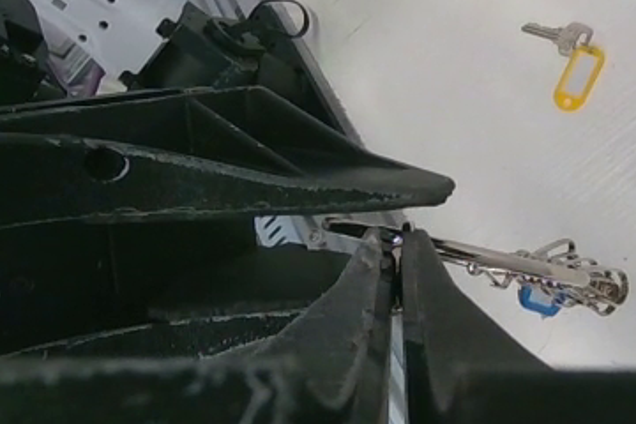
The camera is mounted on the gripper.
Taken left-right from the claw, the yellow tag at pixel (573, 71) is located 12 cm right.
The distance from the camera to the yellow tag at pixel (573, 71) comes out to 48 cm.
